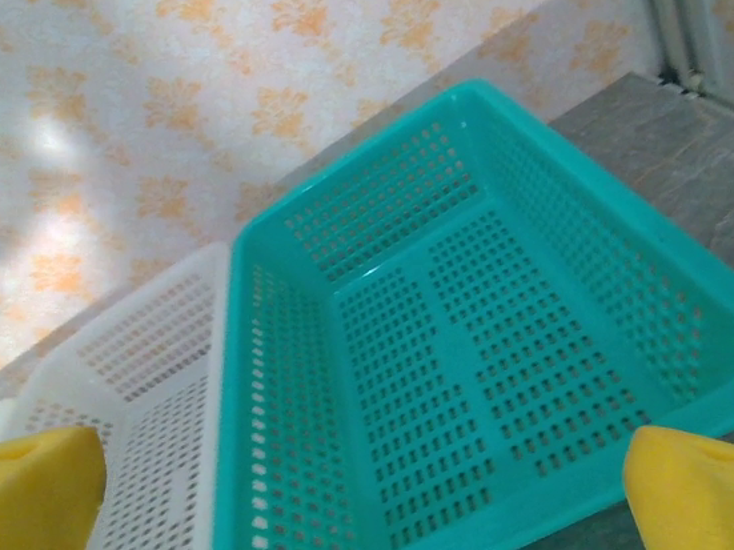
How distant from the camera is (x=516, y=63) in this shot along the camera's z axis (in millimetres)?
485

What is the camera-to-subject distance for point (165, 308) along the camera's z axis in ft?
1.716

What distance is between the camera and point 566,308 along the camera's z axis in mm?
359

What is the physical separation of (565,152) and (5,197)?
485 millimetres

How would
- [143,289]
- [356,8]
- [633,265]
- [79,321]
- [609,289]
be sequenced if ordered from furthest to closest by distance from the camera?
[79,321] > [143,289] > [356,8] > [609,289] > [633,265]

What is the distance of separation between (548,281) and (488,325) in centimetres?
5.4

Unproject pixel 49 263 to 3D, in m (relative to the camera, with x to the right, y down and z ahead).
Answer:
(-0.321, -0.012, 0.522)

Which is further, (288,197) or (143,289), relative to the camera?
(143,289)

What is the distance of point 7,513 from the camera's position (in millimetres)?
71

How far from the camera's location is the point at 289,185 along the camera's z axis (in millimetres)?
519

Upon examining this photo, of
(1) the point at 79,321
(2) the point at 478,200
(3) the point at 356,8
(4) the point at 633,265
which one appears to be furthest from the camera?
(1) the point at 79,321

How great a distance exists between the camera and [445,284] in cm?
43.9

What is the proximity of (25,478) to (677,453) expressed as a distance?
0.318 ft

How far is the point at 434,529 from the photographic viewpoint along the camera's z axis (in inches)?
12.40

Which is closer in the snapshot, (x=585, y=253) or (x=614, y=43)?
(x=585, y=253)

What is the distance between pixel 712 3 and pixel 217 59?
42.7cm

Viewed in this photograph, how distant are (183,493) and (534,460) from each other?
297 millimetres

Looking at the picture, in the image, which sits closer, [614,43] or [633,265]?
[633,265]

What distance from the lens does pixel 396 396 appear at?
0.391 metres

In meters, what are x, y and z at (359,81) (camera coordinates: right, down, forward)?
(-0.007, -0.178, 0.472)

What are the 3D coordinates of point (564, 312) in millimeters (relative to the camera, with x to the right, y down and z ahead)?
(136, 26, 361)

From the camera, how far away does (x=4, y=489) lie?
71 mm
